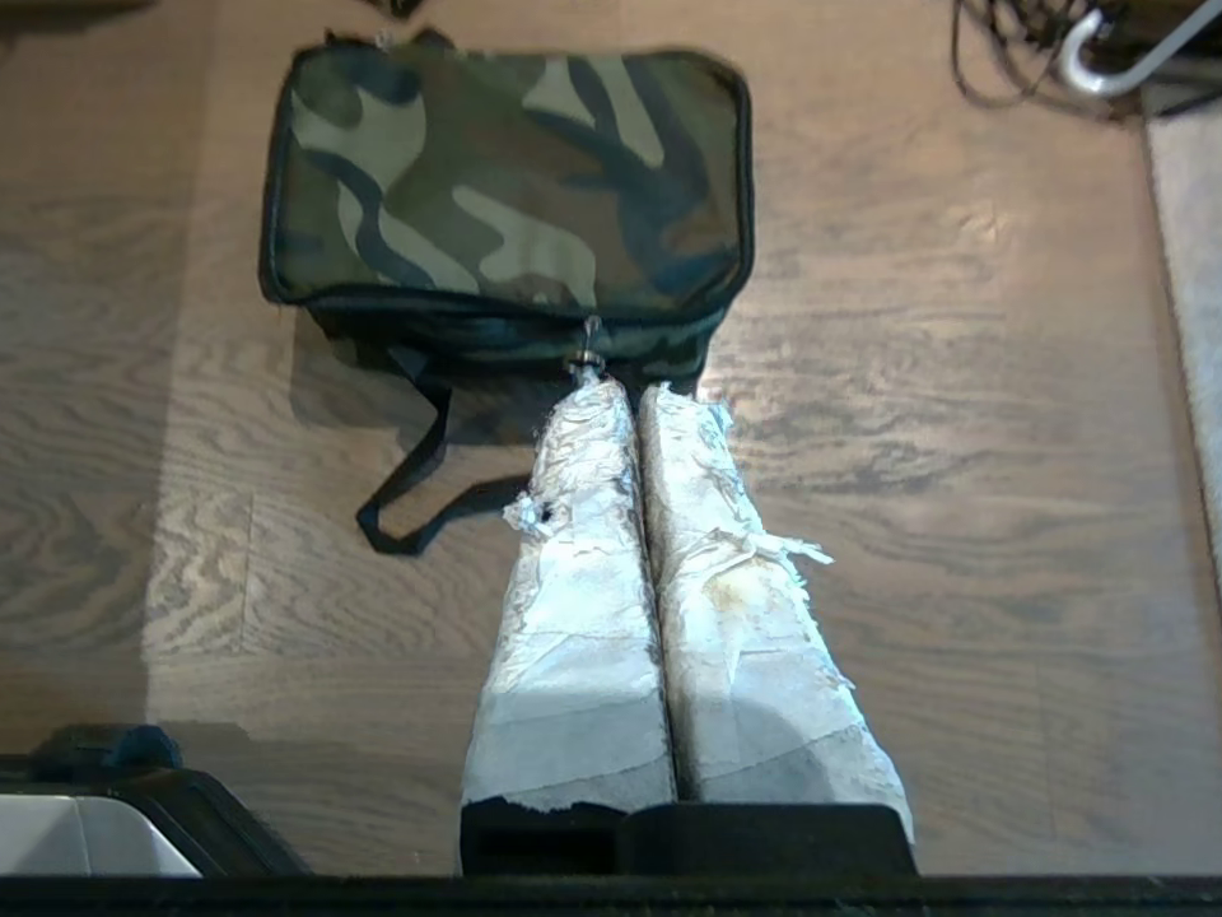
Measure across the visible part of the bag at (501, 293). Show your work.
True size ≈ 29.8 cm
Edge pixels: (265, 293), (737, 293)
Size in pixels = 737 − 265 = 472 px
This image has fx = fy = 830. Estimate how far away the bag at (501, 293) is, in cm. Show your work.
Distance = focal length × true size / size in pixels = 830 × 29.8 / 472 = 52.4 cm
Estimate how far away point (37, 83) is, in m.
0.75
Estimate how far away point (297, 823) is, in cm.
61.6
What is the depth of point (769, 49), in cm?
73.4
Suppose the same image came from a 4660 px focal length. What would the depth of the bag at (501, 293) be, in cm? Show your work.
Distance = focal length × true size / size in pixels = 4660 × 29.8 / 472 = 294.2 cm
